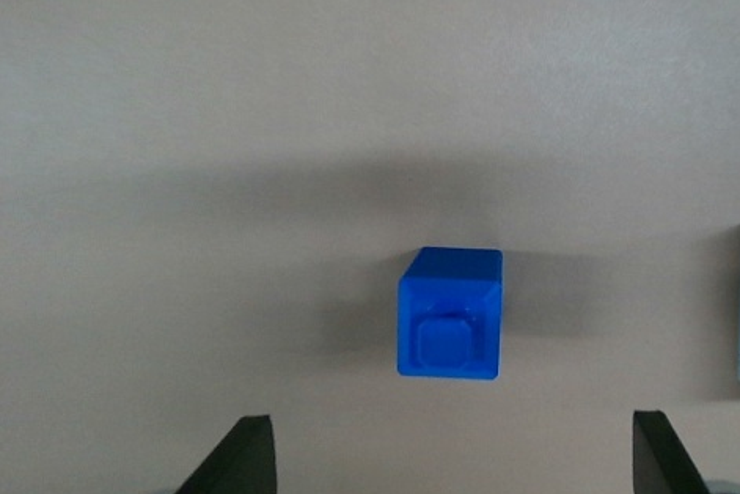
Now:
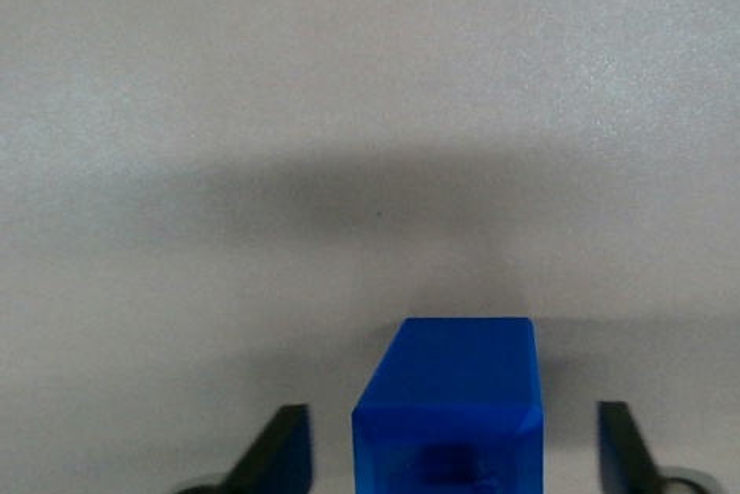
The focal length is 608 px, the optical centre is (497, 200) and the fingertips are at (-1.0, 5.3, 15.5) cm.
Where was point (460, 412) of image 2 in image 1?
[456, 281]
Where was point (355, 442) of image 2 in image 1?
[400, 294]
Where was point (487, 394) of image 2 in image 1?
[472, 275]
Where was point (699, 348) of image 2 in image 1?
[605, 274]
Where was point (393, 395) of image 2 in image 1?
[422, 274]
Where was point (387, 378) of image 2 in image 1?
[417, 268]
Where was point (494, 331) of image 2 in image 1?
[477, 254]
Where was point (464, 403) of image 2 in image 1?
[459, 277]
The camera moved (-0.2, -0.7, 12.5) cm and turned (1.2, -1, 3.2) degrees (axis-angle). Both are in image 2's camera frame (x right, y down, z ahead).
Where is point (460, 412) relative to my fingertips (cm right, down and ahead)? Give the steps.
Match in image 1: (456, 281)
Lens distortion: small
Corrected for the turn = (456, 281) rotated by (-1.2, 1, -3.2) degrees = (471, 296)
Disparity in y = 296 - 412 = -116 px
Pixels from centre = 296 - 200 = 96 px
Depth = (focal length * move down - pixels from centre * move ahead) / disparity = (608 * (-0.7) - 96 * 12.5) / (-116) = (-425.6 - 1200) / (-116) = -1625.6 / (-116) = 14.0 cm
Right of the camera = (x - centre x) * depth / focal length = (460 - 497) * 14.0 / 608 = -0.9 cm
Down from the camera = (y - centre y) * depth / focal length = (412 - 200) * 14.0 / 608 = 4.9 cm
Offset = (right, down, depth) - fingertips = (-0.9, 4.9, 14.0) - (-1.0, 5.3, 15.5) = (0.1, -0.4, -1.5) cm
Would closing now pinch that exact spot? yes
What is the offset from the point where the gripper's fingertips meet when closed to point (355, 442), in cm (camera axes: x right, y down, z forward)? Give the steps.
Match in image 1: (400, 294)
Lens distortion: small
Corrected for the turn = (400, 294) rotated by (-1.2, 1, -3.2) degrees = (416, 312)
Disparity in y = 312 - 442 = -130 px
Pixels from centre = 312 - 200 = 112 px
Depth = (focal length * move down - pixels from centre * move ahead) / disparity = (608 * (-0.7) - 112 * 12.5) / (-130) = (-425.6 - 1400) / (-130) = -1825.6 / (-130) = 14.0 cm
Right of the camera = (x - centre x) * depth / focal length = (355 - 497) * 14.0 / 608 = -3.3 cm
Down from the camera = (y - centre y) * depth / focal length = (442 - 200) * 14.0 / 608 = 5.6 cm
Offset = (right, down, depth) - fingertips = (-3.3, 5.6, 14.0) - (-1.0, 5.3, 15.5) = (-2.3, 0.3, -1.5) cm
Would closing now pinch that exact spot? maybe
